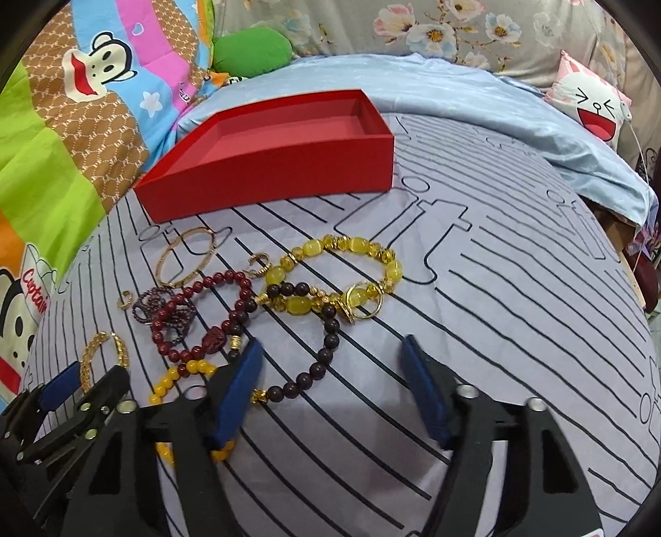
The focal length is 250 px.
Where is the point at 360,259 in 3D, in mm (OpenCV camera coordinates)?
(18, -12, 163)

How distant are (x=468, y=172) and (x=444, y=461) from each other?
25.2 centimetres

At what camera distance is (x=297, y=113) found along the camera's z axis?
34.0cm

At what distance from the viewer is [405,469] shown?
0.09 metres

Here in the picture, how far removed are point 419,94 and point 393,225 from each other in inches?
13.66

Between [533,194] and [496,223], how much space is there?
9.3cm

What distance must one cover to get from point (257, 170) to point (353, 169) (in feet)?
0.25

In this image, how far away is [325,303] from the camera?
0.13 m

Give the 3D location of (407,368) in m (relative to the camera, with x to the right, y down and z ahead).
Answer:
(0.034, 0.040, 0.105)

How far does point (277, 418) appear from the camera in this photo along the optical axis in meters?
0.11

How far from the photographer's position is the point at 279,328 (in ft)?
0.46

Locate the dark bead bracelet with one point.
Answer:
(326,343)

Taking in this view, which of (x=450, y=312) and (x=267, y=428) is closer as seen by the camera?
(x=267, y=428)

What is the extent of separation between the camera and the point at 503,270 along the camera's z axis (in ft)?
0.47

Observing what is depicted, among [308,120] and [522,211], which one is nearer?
[522,211]

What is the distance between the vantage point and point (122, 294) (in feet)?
0.54

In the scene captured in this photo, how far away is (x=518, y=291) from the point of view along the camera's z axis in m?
0.13

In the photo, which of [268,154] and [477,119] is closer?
[268,154]
